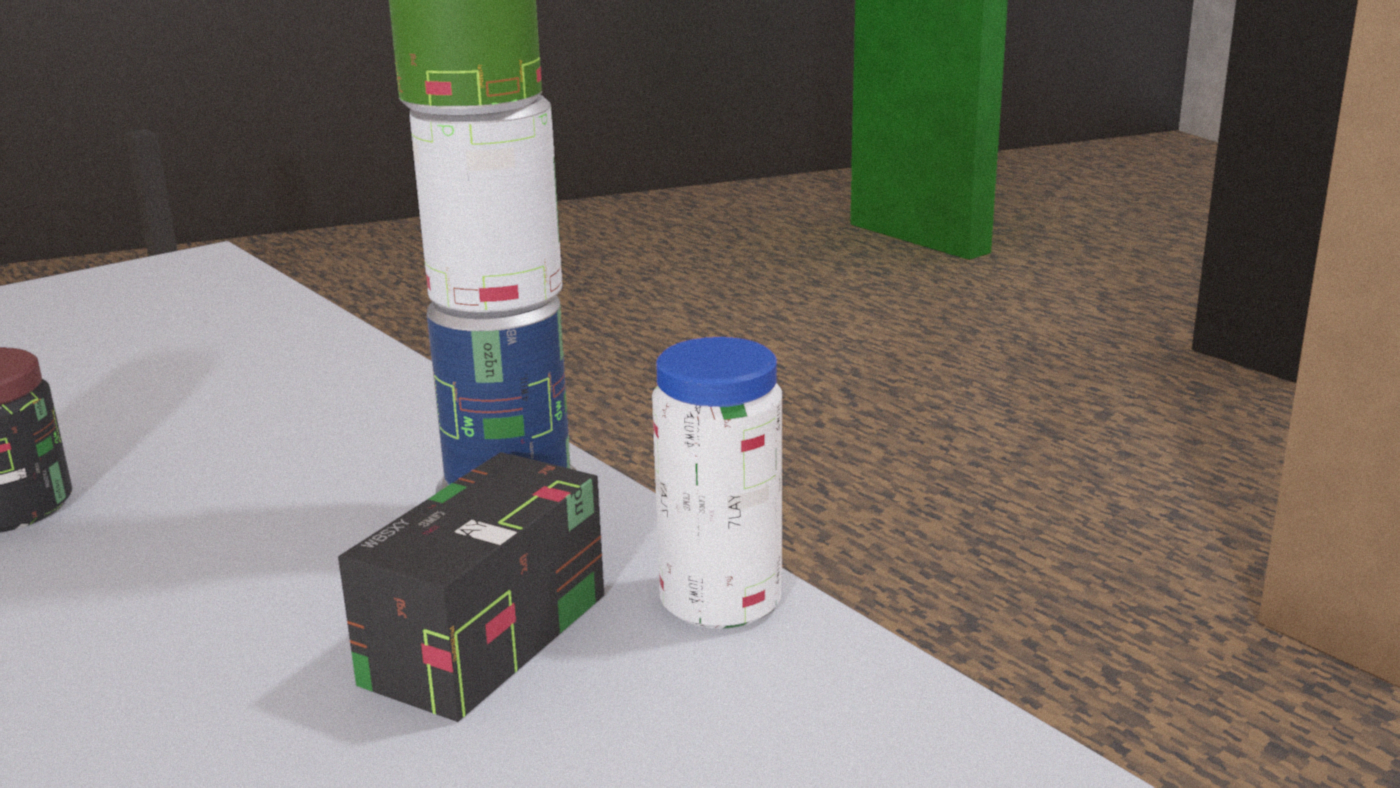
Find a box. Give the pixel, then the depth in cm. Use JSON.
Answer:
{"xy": [472, 583], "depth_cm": 64.2}

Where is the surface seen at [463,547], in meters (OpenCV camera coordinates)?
(-0.112, 0.073, 0.655)

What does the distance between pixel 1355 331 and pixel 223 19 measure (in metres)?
3.13

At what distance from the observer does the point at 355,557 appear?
0.65 metres

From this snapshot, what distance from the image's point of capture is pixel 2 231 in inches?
151.38

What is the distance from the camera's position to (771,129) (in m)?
4.54

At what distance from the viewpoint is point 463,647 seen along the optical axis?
2.114 feet

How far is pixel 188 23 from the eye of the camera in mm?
3818

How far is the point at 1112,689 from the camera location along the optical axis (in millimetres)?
1922

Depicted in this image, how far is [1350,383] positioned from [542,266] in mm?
1463

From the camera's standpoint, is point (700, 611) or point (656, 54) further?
point (656, 54)

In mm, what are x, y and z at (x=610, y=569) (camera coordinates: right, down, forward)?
(-51, 99, 781)

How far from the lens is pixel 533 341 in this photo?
0.75m

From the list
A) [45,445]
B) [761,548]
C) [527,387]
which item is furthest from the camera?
[45,445]

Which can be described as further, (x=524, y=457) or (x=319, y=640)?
(x=524, y=457)

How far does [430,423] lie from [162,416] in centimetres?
19.8

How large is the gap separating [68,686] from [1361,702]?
1728 millimetres

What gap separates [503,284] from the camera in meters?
0.73
